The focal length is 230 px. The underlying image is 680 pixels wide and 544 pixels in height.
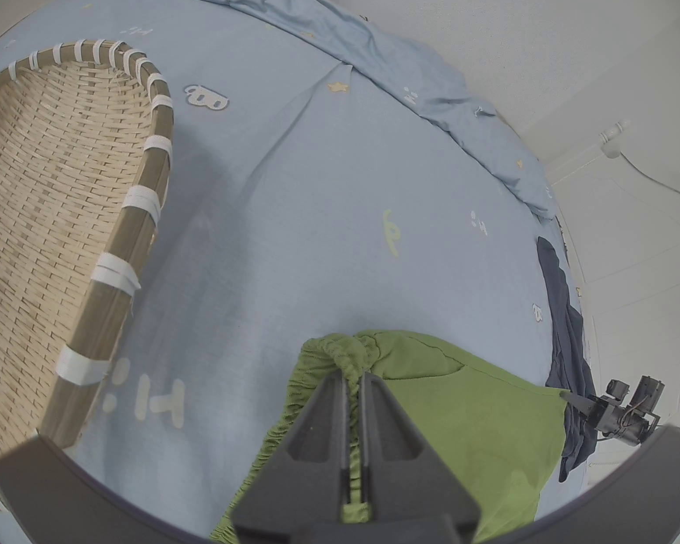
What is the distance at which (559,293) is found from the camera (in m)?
0.41

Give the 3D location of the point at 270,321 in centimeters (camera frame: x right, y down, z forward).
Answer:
(-4.5, 3.2, 14.5)

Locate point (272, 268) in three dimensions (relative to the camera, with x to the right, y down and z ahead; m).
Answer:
(-0.047, -0.002, 0.156)

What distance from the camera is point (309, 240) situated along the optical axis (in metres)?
0.18

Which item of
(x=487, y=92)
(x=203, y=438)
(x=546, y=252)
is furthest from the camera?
(x=487, y=92)

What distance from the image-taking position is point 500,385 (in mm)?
208

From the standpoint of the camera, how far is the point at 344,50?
1.007 feet

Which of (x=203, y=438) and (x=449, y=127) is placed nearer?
(x=203, y=438)

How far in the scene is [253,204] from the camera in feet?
0.54

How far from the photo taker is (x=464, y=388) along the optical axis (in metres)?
0.18

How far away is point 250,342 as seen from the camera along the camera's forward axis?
13.5cm

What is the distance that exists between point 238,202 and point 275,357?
112mm

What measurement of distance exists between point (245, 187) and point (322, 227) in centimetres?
6.9

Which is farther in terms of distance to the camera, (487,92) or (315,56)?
(487,92)

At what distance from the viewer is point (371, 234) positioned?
0.21 m

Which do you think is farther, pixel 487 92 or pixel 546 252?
pixel 487 92

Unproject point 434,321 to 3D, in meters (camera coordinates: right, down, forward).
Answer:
(0.092, 0.049, 0.211)

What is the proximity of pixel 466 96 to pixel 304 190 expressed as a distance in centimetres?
55.0

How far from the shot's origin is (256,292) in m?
0.15

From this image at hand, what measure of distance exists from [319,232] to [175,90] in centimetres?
20.9

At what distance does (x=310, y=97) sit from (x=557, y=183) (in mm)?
1260

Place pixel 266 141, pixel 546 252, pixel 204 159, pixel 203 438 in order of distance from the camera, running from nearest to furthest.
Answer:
pixel 203 438 → pixel 204 159 → pixel 266 141 → pixel 546 252

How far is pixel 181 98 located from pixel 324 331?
0.25 meters
